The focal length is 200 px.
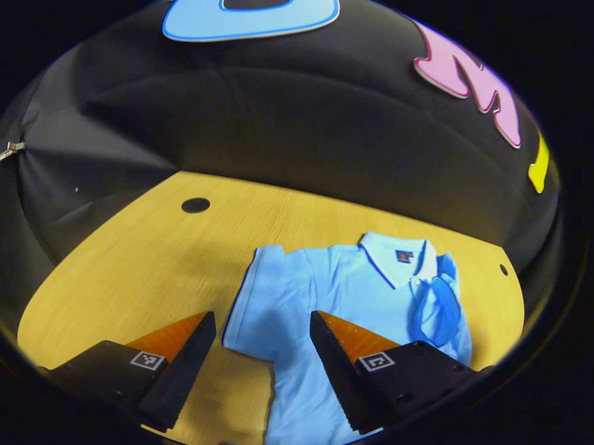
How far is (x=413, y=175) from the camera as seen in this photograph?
0.318m

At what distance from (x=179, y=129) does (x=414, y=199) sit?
0.496m

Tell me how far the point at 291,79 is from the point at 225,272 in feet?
1.010

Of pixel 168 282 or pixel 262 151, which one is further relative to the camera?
pixel 262 151

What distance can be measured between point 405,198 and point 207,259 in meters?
0.385

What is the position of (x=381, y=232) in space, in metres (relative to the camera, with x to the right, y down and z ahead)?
(0.160, 0.021, 0.345)

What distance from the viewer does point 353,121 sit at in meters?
0.256

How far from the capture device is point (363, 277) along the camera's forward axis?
24.2 centimetres

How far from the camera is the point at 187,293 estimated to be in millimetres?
168

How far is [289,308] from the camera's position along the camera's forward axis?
187mm

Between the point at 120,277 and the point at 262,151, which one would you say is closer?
the point at 120,277

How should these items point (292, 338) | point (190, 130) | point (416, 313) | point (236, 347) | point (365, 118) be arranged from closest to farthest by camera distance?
point (236, 347) → point (292, 338) → point (416, 313) → point (365, 118) → point (190, 130)

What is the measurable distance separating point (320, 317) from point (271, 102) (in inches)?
12.27

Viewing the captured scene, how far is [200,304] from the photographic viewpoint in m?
0.163

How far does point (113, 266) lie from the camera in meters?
0.157

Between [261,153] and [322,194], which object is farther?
[322,194]

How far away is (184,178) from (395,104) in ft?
1.447

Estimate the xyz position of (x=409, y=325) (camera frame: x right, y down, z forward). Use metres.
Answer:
(0.151, 0.143, 0.186)

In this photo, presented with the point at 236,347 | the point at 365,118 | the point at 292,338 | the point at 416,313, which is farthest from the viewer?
the point at 365,118

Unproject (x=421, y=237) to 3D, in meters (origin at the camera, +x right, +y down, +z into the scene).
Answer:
(0.272, 0.035, 0.362)

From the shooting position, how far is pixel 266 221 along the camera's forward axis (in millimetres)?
302

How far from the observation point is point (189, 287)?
175 mm

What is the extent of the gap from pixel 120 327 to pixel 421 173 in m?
0.506
